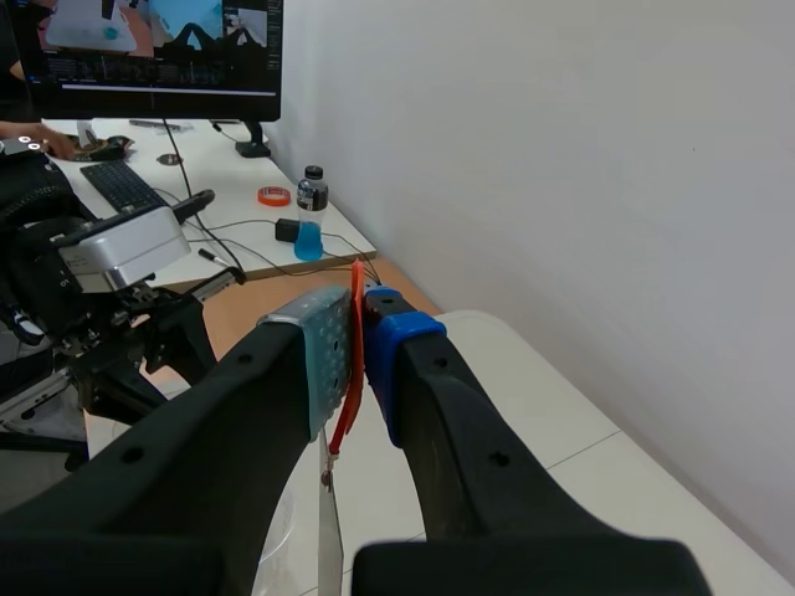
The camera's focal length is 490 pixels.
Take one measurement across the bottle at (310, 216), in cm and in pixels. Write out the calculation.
Physical size ≈ 22.6 cm
Opposite edges: (307, 260), (315, 166)
Apparent size = √((315 - 307)² + (260 - 166)²) = 94 px
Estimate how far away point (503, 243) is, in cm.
89.6
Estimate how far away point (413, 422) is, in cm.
9.4
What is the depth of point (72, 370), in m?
0.28
